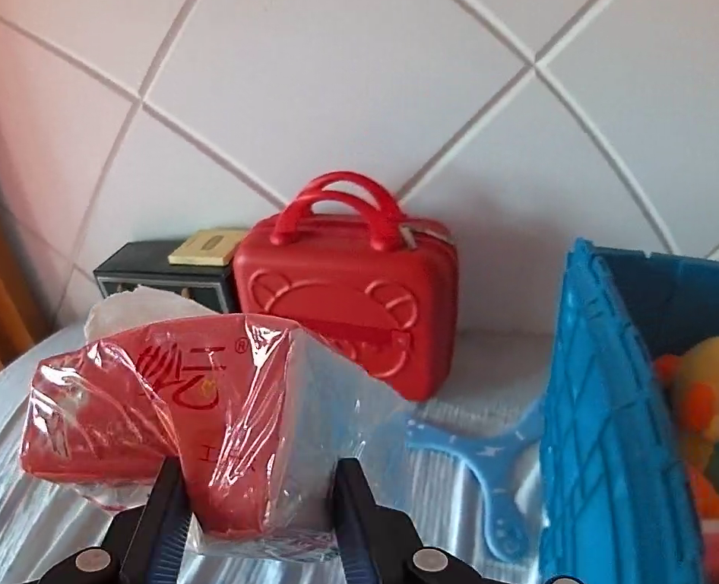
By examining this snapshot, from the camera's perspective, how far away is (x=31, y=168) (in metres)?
0.787

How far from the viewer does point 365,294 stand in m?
0.600

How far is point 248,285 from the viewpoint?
643 mm

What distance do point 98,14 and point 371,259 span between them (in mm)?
616

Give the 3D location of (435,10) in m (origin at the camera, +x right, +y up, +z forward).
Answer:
(0.124, 0.388, 0.561)

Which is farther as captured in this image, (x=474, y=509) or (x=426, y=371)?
(x=426, y=371)

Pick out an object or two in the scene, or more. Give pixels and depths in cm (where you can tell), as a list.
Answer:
- blue crate [599,476]
- red tissue pack [166,407]: 10.5 cm

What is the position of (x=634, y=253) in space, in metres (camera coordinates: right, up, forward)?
(0.290, 0.048, 0.430)

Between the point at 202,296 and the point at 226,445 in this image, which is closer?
the point at 226,445

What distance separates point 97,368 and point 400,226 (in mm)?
512

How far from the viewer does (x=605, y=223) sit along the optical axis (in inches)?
26.69

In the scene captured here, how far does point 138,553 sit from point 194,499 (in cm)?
2.9

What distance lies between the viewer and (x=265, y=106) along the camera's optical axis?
677 mm

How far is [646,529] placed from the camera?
0.183 metres

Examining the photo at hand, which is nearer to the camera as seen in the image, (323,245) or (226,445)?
(226,445)

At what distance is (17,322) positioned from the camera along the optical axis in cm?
89.0

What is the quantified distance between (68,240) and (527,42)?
95.5 centimetres

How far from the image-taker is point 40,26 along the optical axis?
613 millimetres
